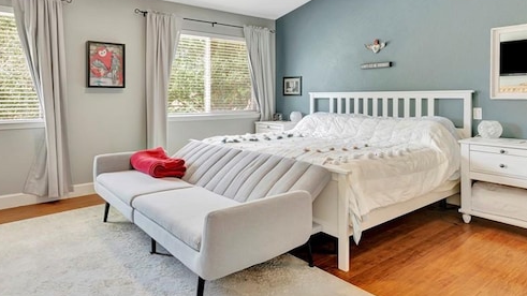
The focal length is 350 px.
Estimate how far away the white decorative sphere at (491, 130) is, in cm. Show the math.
Opposite edges: (477, 129), (503, 129)
Physical span ≈ 25.0 cm
Span in the image = 503 - 477 = 26 px
Distance = focal length * physical span / span in the image = 350 * 25.0 / 26 = 336.5 cm
